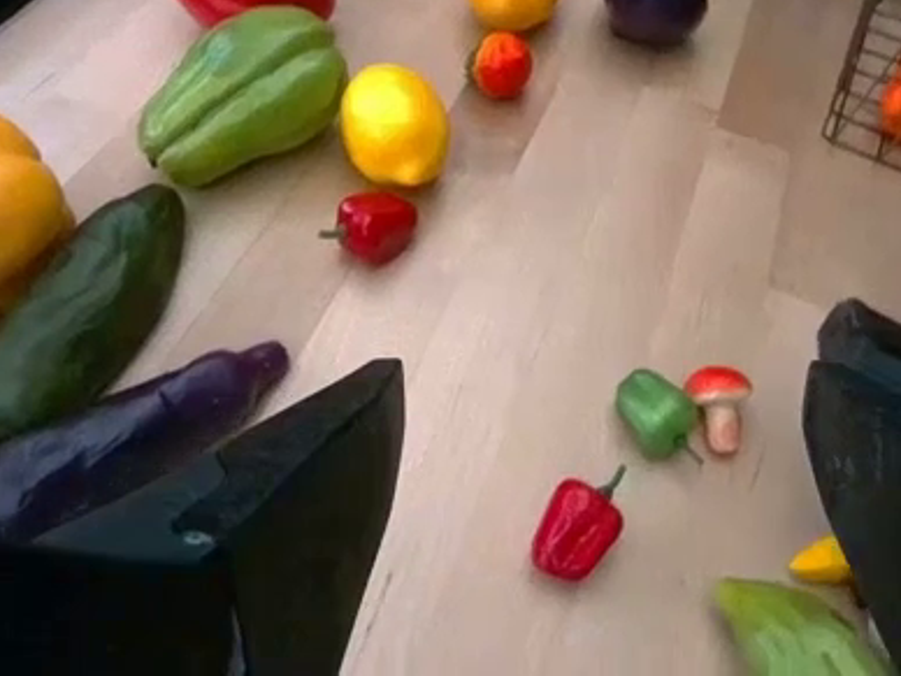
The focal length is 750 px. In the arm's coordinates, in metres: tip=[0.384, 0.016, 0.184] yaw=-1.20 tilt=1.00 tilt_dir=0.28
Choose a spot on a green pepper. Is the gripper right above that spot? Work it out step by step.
Green pepper: at (242, 105)
Spot straight below the gripper: (495, 651)
Error right in the picture ≈ -0.127 m
Error up in the picture ≈ 0.211 m
Picture right, in the arm's axes = (cos(yaw), sin(yaw)) = (cos(-1.20), sin(-1.20)) = (0.362, -0.932)
Picture up, in the arm's axes = (-sin(yaw), cos(yaw)) = (0.932, 0.362)
Move = error right · picture right + error up · picture up = -0.127 · (0.362, -0.932) + 0.211 · (0.932, 0.362) = (0.151, 0.195) m
New position = tip + move = (0.384, 0.016) + (0.151, 0.195) = (0.535, 0.211) m
Distance to move = √(0.151² + 0.195²) = 0.247 m
Lined up (within 0.02 m)? 0.247 ≥ 0.02, so no
